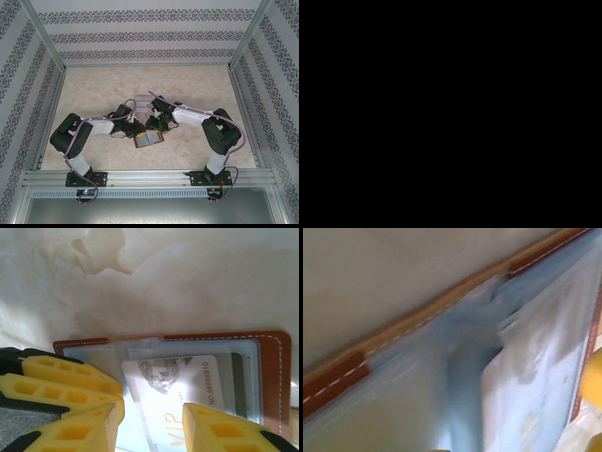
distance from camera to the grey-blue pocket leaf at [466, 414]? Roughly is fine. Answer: 10 cm
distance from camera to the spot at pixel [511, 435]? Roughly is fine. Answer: 12 cm
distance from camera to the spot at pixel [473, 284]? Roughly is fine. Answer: 9 cm
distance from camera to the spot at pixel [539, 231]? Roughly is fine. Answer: 11 cm
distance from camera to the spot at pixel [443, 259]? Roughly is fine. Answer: 8 cm
